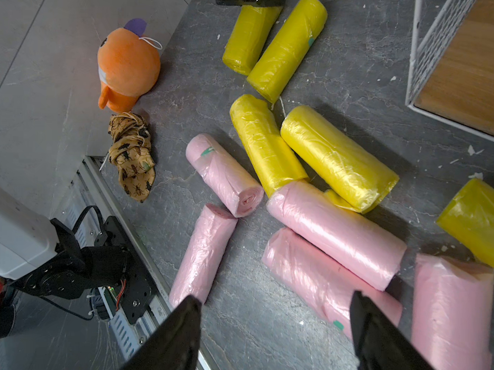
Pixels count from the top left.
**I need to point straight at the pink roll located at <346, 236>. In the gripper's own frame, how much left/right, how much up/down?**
right 6.2 centimeters / down 6.3 centimeters

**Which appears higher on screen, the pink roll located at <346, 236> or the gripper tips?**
the pink roll located at <346, 236>

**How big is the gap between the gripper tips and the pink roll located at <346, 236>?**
14.4 centimeters

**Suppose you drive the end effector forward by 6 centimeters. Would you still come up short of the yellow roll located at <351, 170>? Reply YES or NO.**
YES

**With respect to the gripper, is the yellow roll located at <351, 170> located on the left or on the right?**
right

